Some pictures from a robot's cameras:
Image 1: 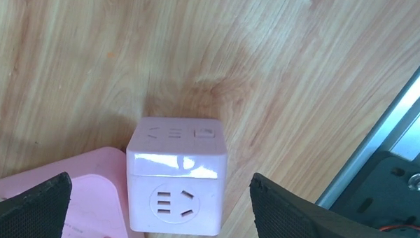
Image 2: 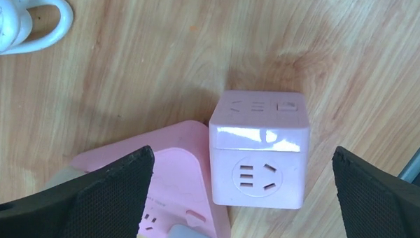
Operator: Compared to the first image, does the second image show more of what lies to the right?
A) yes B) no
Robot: B
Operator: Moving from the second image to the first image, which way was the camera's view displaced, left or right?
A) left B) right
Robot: B
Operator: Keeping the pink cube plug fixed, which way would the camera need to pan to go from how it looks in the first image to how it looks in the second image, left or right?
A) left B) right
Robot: A
